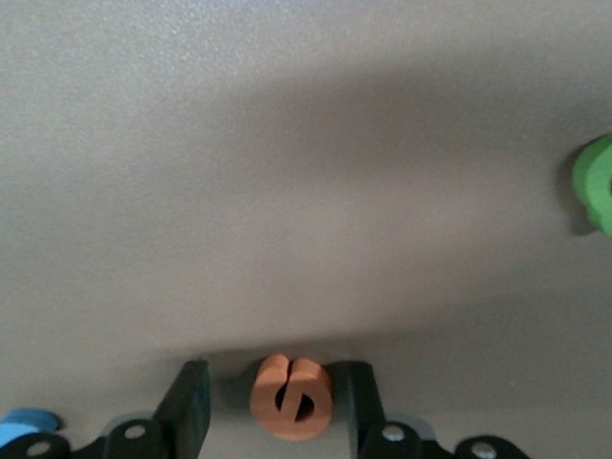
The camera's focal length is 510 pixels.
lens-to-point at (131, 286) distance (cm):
15.4
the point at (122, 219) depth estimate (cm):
14.7
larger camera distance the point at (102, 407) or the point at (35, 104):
point at (102, 407)
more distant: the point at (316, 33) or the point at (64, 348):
point at (64, 348)
